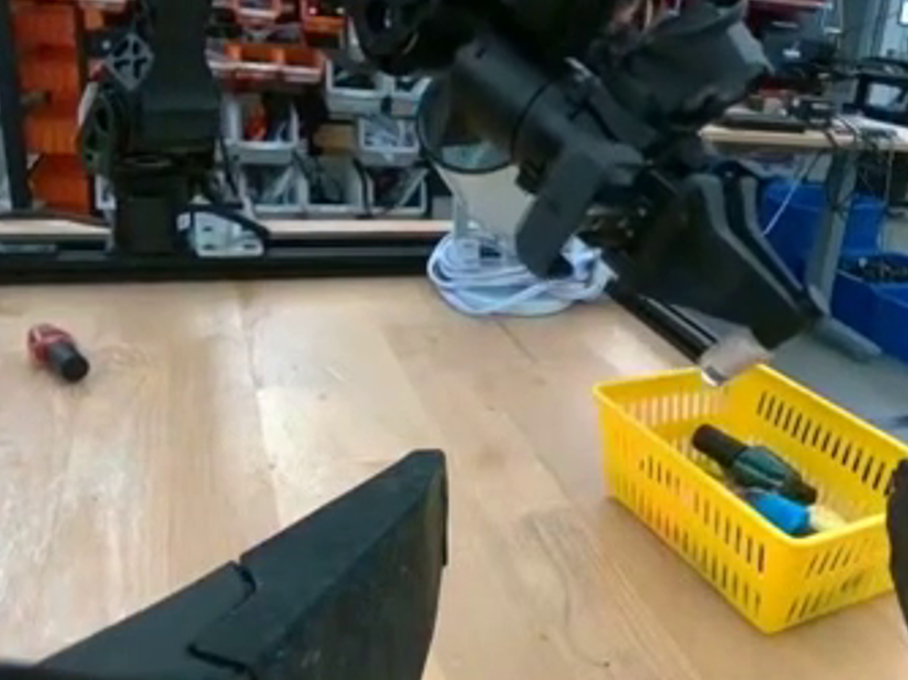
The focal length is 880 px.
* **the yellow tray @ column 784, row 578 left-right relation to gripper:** right
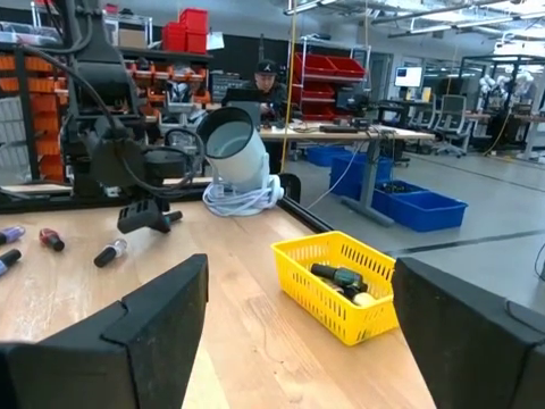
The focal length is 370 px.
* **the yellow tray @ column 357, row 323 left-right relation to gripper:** right
